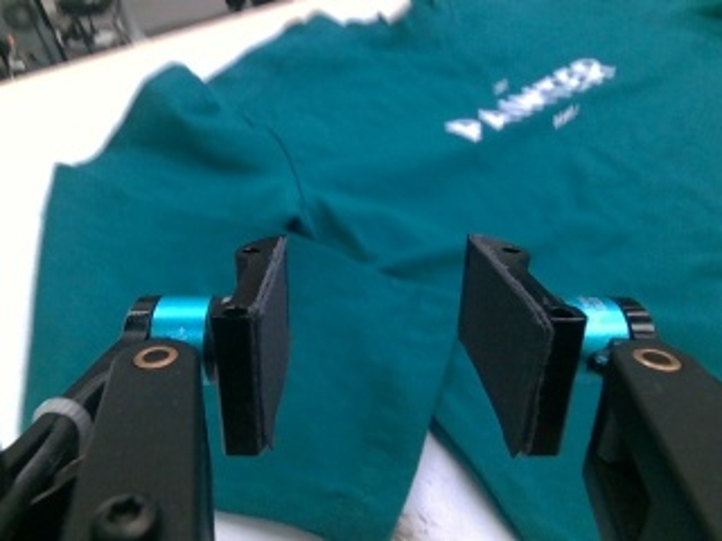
> Quick one: depth of pixel 368,334, in cm?
~19.8 cm.
> Guess how far pixel 217,350 is from the lens. Give it in cm.
~8.0 cm.
> closer to camera: pixel 377,147 or pixel 289,404?
Pixel 289,404.
> I'd like the distance from the camera to pixel 217,294. Give it in cm.
~20.0 cm.
> Can you tell how far pixel 693,318 is from the camera, in cm?
~21.0 cm.
> Pixel 289,404 is how far from pixel 368,334, in cm?
~4.2 cm.
> I'd like to know the distance between pixel 217,350 and pixel 217,294. Give it in cm.
~12.6 cm.
> If I'm looking through this camera, how far away is pixel 432,255, in cm?
~22.3 cm.
